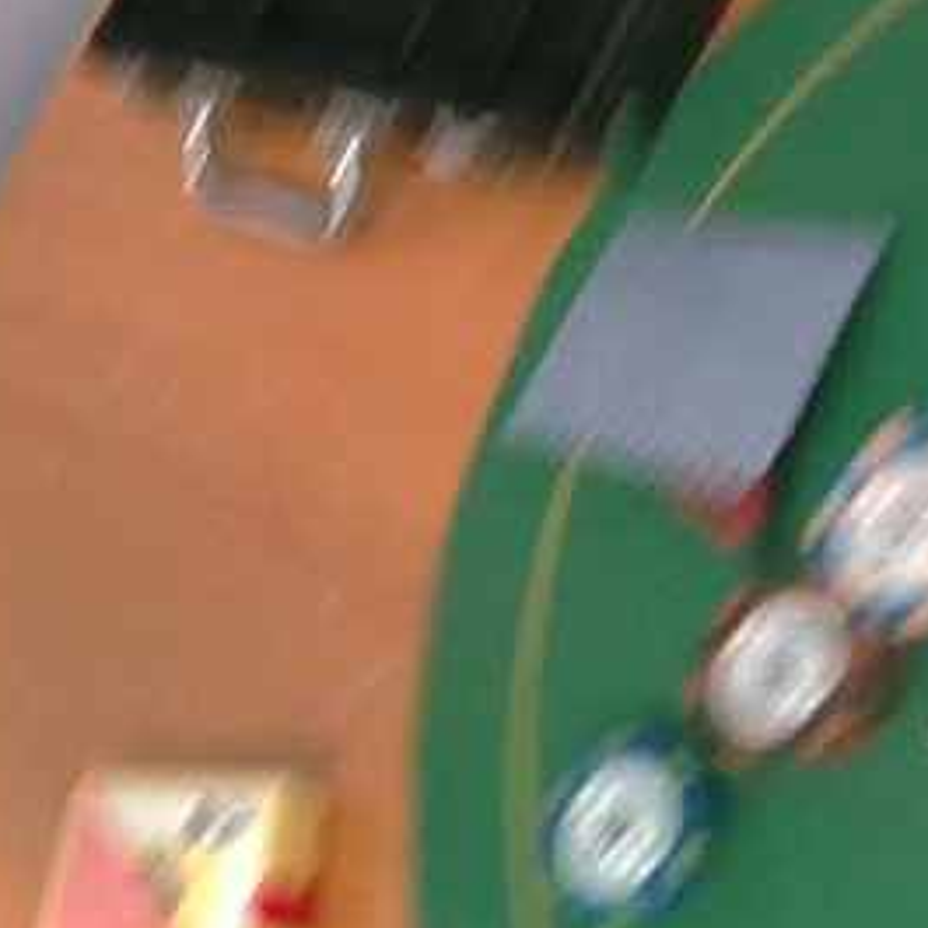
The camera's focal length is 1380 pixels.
- true width of the chip at pixel (632, 807): 4 cm
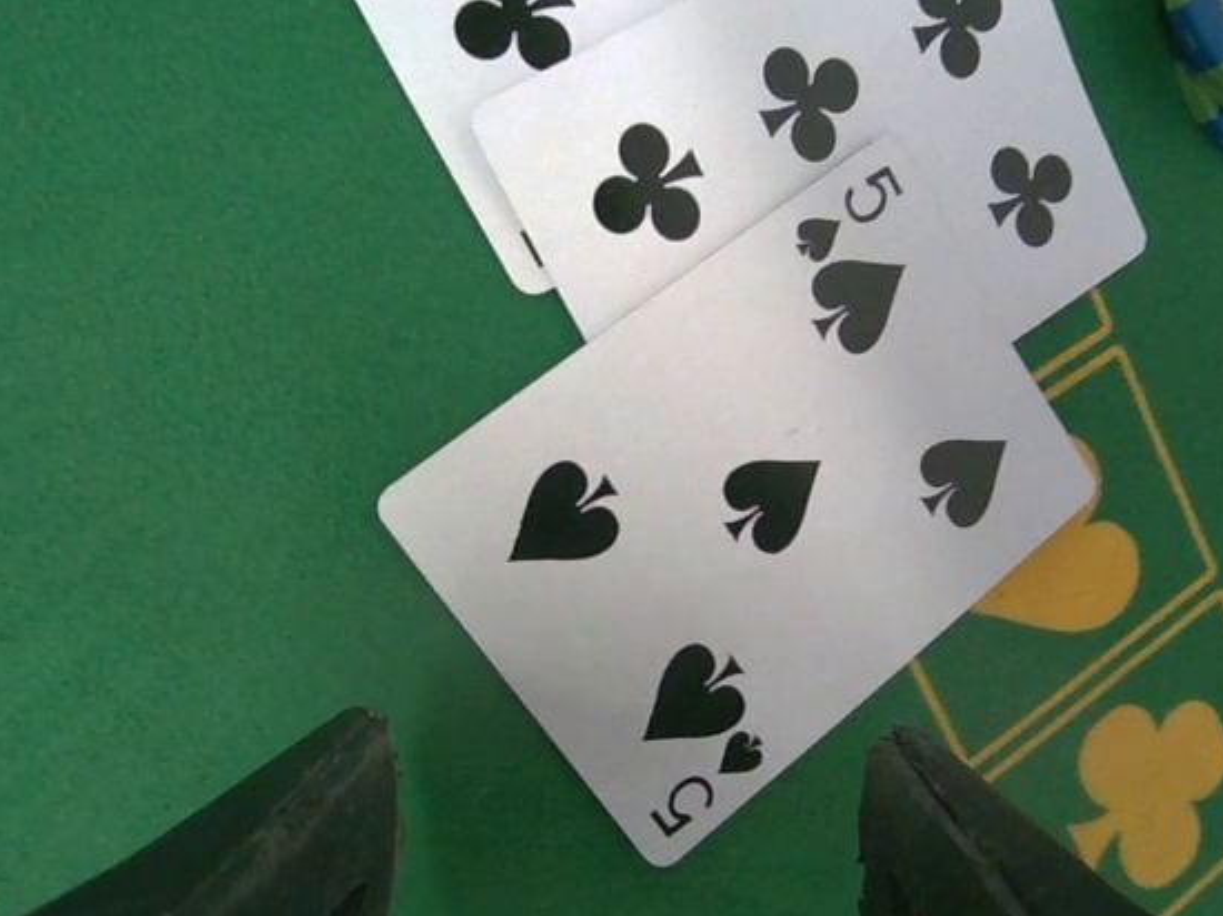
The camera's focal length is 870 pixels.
- true width of the card at pixel (710, 532): 8 cm
